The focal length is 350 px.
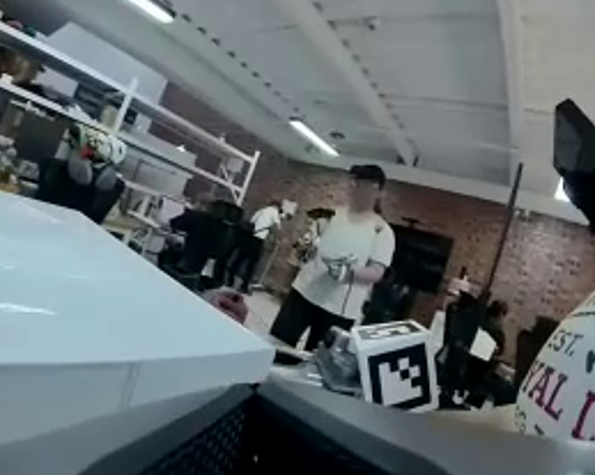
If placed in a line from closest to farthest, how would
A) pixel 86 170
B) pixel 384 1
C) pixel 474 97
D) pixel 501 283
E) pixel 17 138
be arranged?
pixel 86 170, pixel 17 138, pixel 384 1, pixel 474 97, pixel 501 283

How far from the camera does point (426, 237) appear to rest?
4.522m

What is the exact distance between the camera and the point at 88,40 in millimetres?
3359

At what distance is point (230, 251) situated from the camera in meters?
2.997

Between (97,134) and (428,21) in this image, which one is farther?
(428,21)

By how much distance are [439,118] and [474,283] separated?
2.062m

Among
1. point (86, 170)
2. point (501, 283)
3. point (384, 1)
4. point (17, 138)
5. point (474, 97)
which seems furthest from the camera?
point (501, 283)

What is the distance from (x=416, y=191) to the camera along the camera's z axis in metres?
4.752

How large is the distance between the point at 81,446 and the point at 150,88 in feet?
16.368

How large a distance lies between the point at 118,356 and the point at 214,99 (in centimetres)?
460.6

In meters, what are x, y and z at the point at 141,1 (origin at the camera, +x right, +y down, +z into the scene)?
(-1.203, -1.910, 2.247)

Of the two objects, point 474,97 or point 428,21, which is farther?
point 474,97

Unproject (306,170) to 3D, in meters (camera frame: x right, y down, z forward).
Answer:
(0.138, -0.930, 4.797)

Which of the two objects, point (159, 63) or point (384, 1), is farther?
point (159, 63)

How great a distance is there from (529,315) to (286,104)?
13.801ft

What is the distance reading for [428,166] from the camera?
4.931 m

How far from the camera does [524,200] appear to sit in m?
4.222

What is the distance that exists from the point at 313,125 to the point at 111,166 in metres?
3.417

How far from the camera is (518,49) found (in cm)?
202.9

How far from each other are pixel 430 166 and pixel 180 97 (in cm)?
368.6

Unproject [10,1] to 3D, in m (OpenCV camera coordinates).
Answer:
(-2.978, -2.543, 2.456)

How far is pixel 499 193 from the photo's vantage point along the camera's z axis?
4.390 metres

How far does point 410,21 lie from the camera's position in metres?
2.414
